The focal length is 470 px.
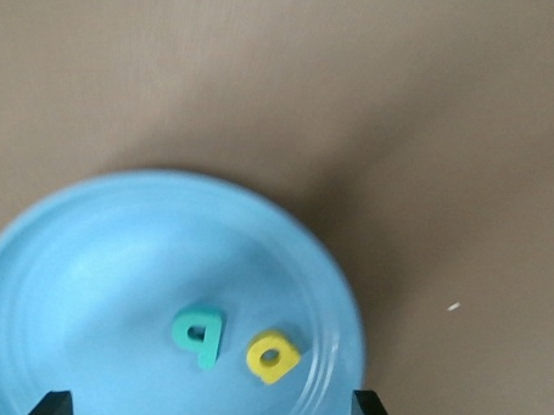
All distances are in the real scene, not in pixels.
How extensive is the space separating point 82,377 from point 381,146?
0.197m

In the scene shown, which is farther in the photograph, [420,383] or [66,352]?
[420,383]

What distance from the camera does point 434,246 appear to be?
9.78 inches

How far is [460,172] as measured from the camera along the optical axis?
24.1 centimetres

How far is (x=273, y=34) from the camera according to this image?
21.9 cm

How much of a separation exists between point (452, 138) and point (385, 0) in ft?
0.236

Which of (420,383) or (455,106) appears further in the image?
(420,383)

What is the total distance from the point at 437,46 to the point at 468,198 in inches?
2.98

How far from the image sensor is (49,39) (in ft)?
0.690

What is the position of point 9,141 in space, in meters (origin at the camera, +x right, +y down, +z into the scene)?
(-0.129, -0.032, 0.219)

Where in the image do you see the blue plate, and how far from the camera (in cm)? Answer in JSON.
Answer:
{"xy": [34, 292], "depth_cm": 22.9}

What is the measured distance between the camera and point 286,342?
24.2 cm

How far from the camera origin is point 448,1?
0.729 ft

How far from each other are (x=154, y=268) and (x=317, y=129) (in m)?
0.106

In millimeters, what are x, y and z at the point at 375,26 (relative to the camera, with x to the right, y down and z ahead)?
(45, -83, 222)

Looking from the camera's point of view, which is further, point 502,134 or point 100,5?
point 502,134

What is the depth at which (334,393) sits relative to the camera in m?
0.242

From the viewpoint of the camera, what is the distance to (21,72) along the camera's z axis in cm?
21.2
